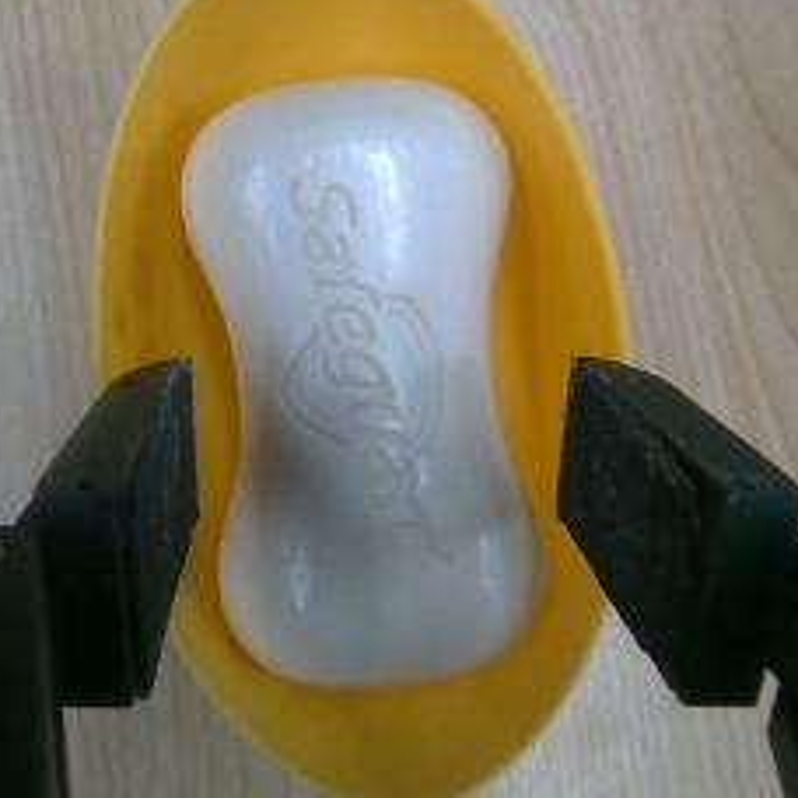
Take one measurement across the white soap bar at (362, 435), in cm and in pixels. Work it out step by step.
Physical size ~ 8.6 cm
Edges: (337, 83), (380, 684)
Apparent size = sqrt((380 - 337)**2 + (684 - 83)**2) = 603 px
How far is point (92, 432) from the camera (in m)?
0.08
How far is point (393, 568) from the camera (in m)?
0.10
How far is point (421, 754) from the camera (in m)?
0.11
